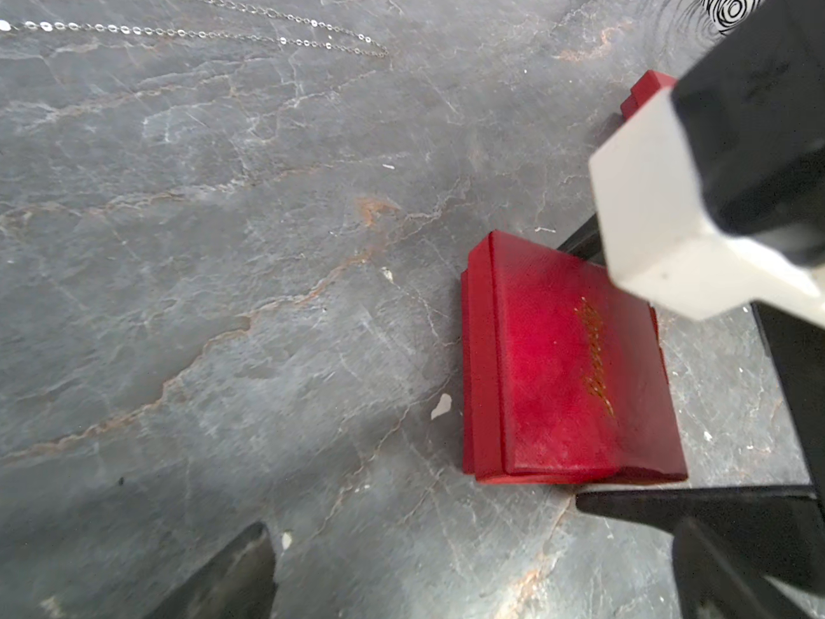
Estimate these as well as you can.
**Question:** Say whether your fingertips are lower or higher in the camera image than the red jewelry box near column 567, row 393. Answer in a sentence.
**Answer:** The fingertips are lower in the camera image.

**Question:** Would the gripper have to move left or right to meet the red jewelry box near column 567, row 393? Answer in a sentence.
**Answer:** To reach the red jewelry box near column 567, row 393, the hand has to go right.

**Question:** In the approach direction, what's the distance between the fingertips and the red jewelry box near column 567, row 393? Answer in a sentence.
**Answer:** The forward offset of the red jewelry box near column 567, row 393 from the gripper's fingertips along the tool axis is 5.7 centimetres.

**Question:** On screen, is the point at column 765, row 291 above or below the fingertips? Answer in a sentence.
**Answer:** In the photo, the point at column 765, row 291 is above the fingertips.

